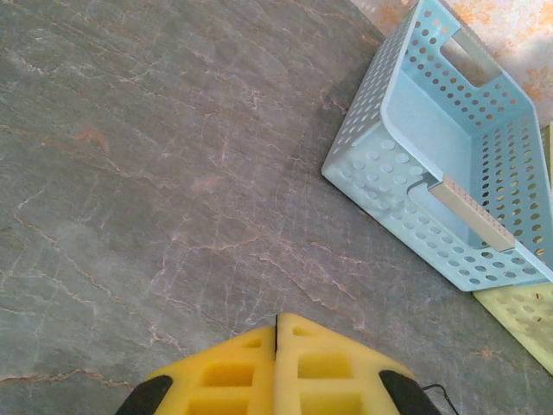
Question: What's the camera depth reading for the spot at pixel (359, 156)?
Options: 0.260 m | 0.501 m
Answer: 0.260 m

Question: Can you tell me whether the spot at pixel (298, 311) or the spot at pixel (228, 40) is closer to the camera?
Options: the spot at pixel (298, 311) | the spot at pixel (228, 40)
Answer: the spot at pixel (298, 311)

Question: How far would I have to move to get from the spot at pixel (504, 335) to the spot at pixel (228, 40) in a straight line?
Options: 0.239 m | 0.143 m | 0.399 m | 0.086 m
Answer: 0.399 m

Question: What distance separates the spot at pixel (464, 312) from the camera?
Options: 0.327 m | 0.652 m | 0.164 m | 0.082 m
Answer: 0.327 m

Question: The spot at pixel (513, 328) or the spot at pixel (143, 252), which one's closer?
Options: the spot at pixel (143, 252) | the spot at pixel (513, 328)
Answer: the spot at pixel (143, 252)

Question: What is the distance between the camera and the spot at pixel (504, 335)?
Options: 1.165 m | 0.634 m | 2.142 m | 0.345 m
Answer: 0.345 m

